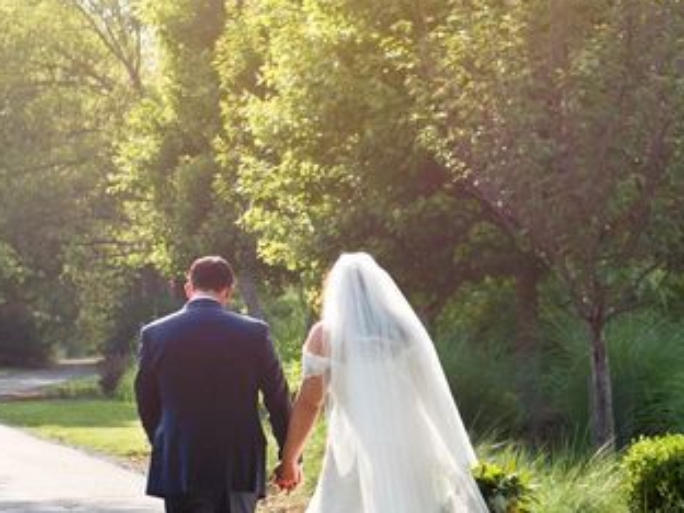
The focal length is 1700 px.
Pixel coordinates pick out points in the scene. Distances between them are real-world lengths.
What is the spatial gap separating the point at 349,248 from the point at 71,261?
39.5 meters

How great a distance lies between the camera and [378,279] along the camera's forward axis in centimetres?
841

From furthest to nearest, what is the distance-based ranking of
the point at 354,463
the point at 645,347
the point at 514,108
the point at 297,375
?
the point at 297,375 → the point at 645,347 → the point at 514,108 → the point at 354,463

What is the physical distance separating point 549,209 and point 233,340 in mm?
7441

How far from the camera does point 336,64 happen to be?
21312 millimetres

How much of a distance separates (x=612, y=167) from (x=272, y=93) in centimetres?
1478

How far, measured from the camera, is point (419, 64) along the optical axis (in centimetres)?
1738

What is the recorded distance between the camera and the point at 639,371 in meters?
18.4

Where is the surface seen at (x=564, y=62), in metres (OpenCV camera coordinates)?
(2.03, -1.78, 15.45)

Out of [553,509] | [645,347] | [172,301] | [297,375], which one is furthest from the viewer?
[172,301]

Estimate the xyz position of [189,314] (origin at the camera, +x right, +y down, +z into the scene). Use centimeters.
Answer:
(-75, 29, 848)

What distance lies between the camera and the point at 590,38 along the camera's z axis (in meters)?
15.3

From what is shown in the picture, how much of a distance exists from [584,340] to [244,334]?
1100 cm

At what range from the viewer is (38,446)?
2483cm

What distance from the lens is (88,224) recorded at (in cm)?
6186

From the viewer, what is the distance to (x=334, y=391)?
8336mm

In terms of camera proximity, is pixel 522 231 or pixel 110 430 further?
pixel 110 430

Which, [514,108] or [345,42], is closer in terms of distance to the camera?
[514,108]

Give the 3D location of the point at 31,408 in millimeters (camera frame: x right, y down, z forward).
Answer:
(-6360, 3133, 35676)

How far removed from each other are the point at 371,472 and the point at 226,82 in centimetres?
2309

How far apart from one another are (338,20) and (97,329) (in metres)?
44.8

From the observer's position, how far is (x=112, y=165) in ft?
203
